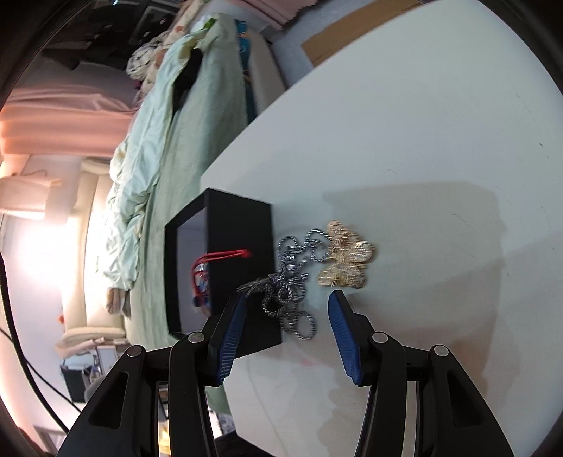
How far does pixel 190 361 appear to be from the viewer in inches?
2.59

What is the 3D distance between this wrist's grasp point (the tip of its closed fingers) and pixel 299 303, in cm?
2.3

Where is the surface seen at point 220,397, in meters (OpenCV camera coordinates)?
(-0.086, 0.212, 0.230)

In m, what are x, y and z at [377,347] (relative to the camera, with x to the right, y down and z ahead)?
(0.034, 0.039, 0.069)

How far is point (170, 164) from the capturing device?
458 mm

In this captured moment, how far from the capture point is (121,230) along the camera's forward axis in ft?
2.59

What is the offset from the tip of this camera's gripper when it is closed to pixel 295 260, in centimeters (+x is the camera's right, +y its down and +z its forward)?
(0.7, -2.3, 2.5)

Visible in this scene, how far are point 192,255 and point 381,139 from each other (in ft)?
0.68

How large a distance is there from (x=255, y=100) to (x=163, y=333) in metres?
0.66

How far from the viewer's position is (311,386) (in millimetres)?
132

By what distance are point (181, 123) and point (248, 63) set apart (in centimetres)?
42.5

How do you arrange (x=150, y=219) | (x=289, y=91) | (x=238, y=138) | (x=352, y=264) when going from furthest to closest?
1. (x=150, y=219)
2. (x=238, y=138)
3. (x=289, y=91)
4. (x=352, y=264)

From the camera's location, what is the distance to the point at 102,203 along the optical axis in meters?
1.63

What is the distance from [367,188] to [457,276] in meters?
0.07

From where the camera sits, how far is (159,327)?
16.64 inches

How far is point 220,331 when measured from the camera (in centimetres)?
8.6

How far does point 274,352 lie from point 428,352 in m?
0.13

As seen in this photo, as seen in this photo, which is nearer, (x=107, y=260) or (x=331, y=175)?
(x=331, y=175)

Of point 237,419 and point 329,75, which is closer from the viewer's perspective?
point 329,75

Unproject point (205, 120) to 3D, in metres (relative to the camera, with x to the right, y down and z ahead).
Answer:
(-0.156, -0.240, 0.362)

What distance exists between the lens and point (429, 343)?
8.5 centimetres

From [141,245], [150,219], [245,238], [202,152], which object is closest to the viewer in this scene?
[245,238]

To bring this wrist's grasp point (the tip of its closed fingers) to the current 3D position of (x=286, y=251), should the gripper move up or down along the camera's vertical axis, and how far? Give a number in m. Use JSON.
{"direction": "up", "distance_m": 0.029}

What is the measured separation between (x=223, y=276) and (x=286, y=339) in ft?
0.23

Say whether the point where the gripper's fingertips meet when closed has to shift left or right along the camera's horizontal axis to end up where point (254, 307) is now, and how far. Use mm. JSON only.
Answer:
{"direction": "left", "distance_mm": 22}

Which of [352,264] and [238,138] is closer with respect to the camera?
[352,264]

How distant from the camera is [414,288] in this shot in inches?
3.77
